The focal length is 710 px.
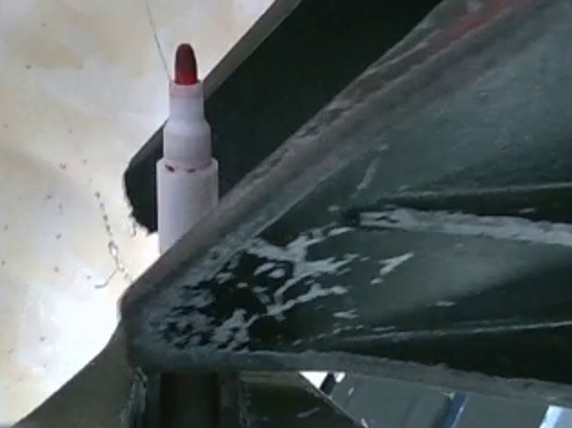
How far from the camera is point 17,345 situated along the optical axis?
18.4 centimetres

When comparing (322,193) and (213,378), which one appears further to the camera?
(213,378)

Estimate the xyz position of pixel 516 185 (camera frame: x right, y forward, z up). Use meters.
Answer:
(0.025, 0.082, 0.003)

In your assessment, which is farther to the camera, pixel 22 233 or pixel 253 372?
pixel 22 233

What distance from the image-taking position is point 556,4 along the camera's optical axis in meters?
0.066

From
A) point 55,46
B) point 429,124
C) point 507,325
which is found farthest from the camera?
point 55,46

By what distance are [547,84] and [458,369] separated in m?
0.038

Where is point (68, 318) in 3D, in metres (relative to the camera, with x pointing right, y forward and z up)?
(-0.061, 0.192, -0.029)

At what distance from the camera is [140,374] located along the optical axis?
0.096 m

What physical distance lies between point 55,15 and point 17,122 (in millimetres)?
30

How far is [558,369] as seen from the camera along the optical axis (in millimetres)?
93

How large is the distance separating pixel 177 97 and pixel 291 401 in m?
0.043

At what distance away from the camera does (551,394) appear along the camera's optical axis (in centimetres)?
9.3

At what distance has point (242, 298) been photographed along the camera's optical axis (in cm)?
8.6

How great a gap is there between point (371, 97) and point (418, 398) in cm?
22.2

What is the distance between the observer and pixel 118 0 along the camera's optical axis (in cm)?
18.8

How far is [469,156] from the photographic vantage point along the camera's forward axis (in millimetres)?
78

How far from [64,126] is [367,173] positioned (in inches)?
5.03

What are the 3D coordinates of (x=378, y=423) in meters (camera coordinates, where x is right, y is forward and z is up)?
(0.033, 0.267, -0.077)

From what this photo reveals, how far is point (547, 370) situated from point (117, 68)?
0.454 ft

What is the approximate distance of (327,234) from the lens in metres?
0.082

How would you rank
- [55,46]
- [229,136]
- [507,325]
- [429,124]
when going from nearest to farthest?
[429,124]
[507,325]
[229,136]
[55,46]

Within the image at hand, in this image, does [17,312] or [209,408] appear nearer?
[209,408]
